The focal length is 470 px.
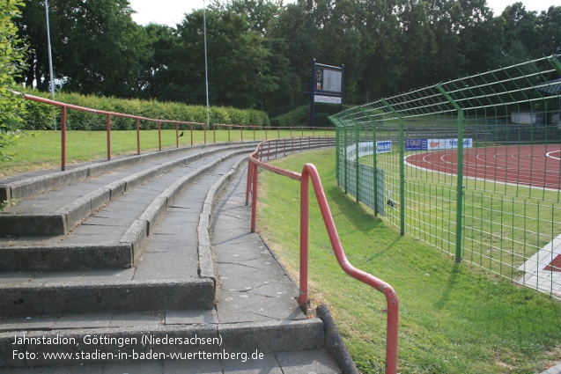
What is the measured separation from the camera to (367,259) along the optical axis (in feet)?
22.3

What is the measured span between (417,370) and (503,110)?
4.32 meters

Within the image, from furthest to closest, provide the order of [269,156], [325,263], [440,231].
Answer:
1. [269,156]
2. [440,231]
3. [325,263]

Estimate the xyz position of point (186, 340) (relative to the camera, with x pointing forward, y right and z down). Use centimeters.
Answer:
(293, -58, 95)

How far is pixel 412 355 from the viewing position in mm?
3301

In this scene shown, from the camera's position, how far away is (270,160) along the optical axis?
18.0 metres

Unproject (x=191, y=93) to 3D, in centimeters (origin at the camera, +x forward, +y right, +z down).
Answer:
(4803, -901, -946)

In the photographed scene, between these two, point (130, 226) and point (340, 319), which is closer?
point (340, 319)

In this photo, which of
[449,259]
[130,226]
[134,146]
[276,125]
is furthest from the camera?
[276,125]

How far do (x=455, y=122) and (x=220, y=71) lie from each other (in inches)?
1763

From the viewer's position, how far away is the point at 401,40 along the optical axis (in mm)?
60406

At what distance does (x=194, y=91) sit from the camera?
48.0 meters

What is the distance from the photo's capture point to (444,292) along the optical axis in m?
5.46

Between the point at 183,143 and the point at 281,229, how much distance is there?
1054 centimetres

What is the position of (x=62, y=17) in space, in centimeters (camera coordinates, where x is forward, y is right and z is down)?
(4034, -1851, -1447)

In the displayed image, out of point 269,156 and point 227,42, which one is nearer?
point 269,156

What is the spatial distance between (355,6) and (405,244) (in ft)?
186

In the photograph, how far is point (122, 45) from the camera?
142ft

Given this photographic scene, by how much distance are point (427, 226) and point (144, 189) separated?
16.0ft

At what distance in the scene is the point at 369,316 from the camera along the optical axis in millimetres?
3703

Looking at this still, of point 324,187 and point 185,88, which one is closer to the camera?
point 324,187

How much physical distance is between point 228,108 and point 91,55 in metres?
14.2

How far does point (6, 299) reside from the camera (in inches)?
122
